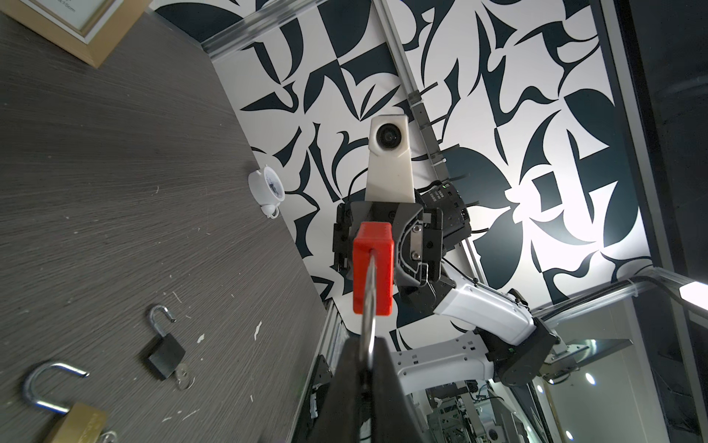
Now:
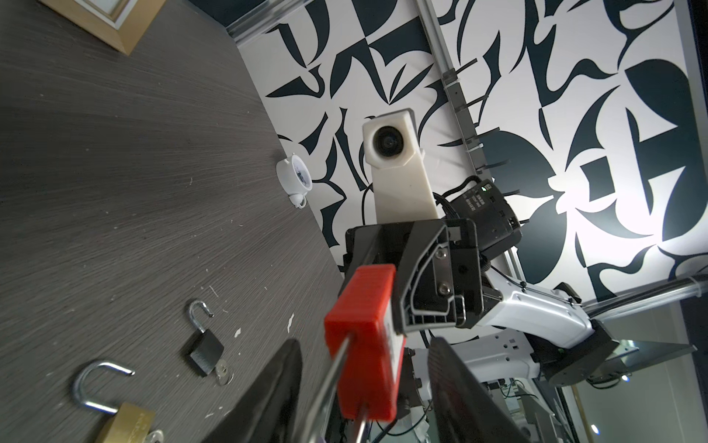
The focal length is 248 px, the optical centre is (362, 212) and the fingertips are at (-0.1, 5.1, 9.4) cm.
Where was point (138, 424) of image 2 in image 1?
[91, 423]
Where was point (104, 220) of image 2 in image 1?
[64, 225]
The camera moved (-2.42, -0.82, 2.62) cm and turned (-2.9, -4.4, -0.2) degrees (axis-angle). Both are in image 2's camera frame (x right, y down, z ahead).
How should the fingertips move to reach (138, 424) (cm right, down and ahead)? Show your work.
Match in image 1: (91, 423)
Lens distortion: small
With the camera's turn undone = (91, 423) rotated by (2.9, 4.4, 0.2) degrees = (138, 387)
Parallax in y = 387 - 424 = -37 px
Pixels from centre = 387 - 212 = 175 px
Depth = (focal length * move down - pixels from centre * move ahead) / parallax = (248 * (-0.82) - 175 * 2.62) / (-37) = (-203.36 - 458.5) / (-37) = -661.86 / (-37) = 17.9 cm
Right of the camera ≈ -16.2 cm
Down from the camera ≈ 14.3 cm
From the fingertips = (right, down, depth) - fingertips = (-16.2, 14.3, 17.9) - (-0.1, 5.1, 9.4) = (-16.1, 9.2, 8.5) cm
Would closing now pinch that exact spot? no
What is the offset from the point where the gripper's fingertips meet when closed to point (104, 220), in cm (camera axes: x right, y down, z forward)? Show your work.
Match in image 1: (64, 225)
Lens distortion: small
With the camera's turn undone = (64, 225) rotated by (2.9, 4.4, 0.2) degrees = (107, 211)
Parallax in y = 211 - 220 = -9 px, too small to triangulate
Depth ≈ 21.8 cm
Right of the camera = (x - centre x) * depth / focal length = (104 - 362) * 21.8 / 248 = -22.7 cm
Down from the camera = (y - centre y) * depth / focal length = (220 - 212) * 21.8 / 248 = 0.7 cm
From the fingertips = (right, down, depth) - fingertips = (-22.7, 0.7, 21.8) - (-0.1, 5.1, 9.4) = (-22.6, -4.4, 12.4) cm
Would closing now pinch that exact spot? no
